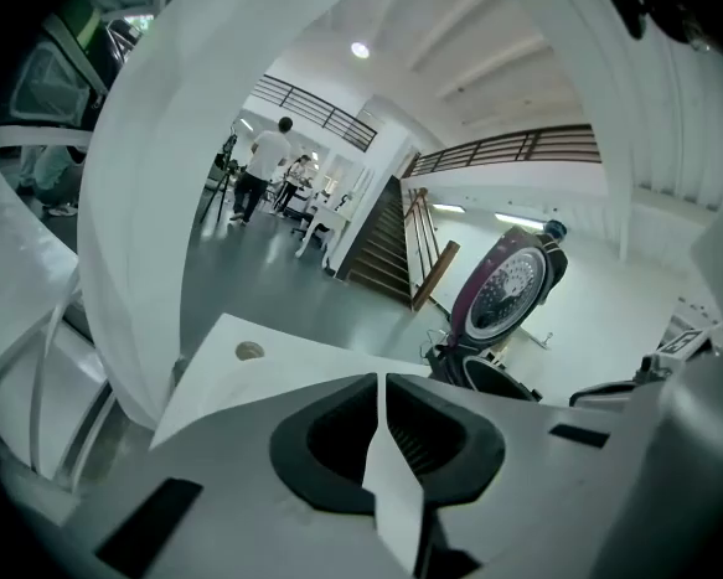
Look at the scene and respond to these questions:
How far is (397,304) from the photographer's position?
9.516 feet

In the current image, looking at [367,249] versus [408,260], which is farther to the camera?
[408,260]

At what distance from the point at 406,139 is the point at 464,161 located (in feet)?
7.31

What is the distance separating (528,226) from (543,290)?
3.28 metres

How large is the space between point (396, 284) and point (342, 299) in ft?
4.29

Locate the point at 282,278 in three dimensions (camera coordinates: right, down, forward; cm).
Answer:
(-83.9, -11.5, 190.0)

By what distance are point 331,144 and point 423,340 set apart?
224.97 inches

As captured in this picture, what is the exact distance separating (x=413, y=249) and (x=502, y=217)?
73.39 inches

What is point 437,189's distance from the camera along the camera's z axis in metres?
3.86

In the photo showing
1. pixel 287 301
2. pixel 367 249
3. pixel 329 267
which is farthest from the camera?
pixel 367 249

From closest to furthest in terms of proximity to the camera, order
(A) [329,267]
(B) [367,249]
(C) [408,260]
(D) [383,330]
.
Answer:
(D) [383,330] → (A) [329,267] → (B) [367,249] → (C) [408,260]

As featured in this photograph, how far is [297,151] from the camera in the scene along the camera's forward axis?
178.96 inches

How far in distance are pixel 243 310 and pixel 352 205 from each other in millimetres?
1997

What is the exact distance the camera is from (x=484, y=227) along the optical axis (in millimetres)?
3491

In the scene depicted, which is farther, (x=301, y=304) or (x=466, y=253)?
(x=466, y=253)

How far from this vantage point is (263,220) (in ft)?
10.60

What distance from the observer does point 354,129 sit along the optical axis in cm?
457.2

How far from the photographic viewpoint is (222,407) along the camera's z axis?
0.23 meters

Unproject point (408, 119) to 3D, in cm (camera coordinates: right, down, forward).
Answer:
(138.7, -537.9, 448.2)

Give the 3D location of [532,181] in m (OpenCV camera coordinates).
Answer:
(2.273, -1.456, 1.681)

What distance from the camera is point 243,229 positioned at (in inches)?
94.21

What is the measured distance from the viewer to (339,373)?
42.6 cm

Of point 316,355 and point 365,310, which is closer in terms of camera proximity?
point 316,355
